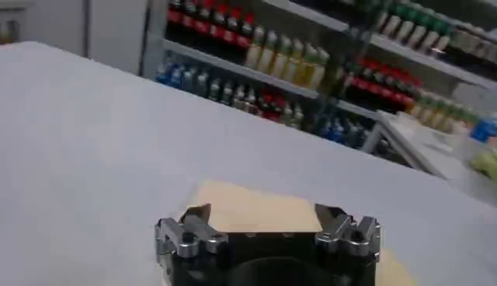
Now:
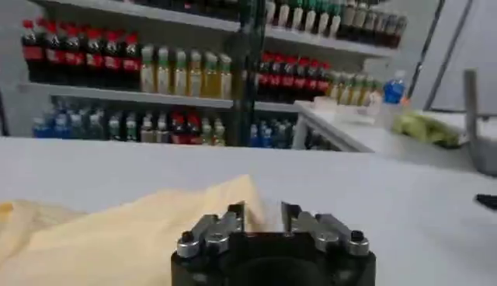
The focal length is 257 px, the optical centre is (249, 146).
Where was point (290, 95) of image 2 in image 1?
[373, 102]
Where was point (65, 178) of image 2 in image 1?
[235, 134]
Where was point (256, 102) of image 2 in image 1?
[340, 101]
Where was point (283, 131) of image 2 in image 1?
[354, 132]
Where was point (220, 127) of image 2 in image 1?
[299, 113]
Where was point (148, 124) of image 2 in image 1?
[241, 95]
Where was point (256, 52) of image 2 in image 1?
[354, 54]
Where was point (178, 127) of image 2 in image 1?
[265, 104]
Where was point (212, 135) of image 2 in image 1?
[290, 119]
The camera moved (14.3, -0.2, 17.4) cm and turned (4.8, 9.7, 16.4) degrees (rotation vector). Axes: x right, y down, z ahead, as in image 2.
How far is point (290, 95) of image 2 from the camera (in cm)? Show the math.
Match in image 1: (373, 102)
Lens distortion: small
Without the rotation = (373, 102) rotated by (-4.8, -9.7, -16.4) degrees = (309, 101)
Disparity in x = 309 - 290 = 19 px
Pixels from centre = 309 - 249 = 60 px
Depth = (focal length · move right - pixels from centre · move ahead) / disparity = (257 · 14.3 - 60 · 17.4) / 19 = (3675.1 - 1044) / 19 = 2631.1 / 19 = 138.5 cm
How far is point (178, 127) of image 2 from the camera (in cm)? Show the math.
Match in image 1: (265, 104)
Lens distortion: small
Without the rotation = (265, 104) rotated by (-4.8, -9.7, -16.4) degrees = (213, 129)
Disparity in x = 213 - 178 = 35 px
Pixels from centre = 213 - 249 = -36 px
Depth = (focal length · move right - pixels from centre · move ahead) / disparity = (257 · 14.3 - (-36) · 17.4) / 35 = (3675.1 - (-626.4)) / 35 = 4301.5 / 35 = 122.9 cm
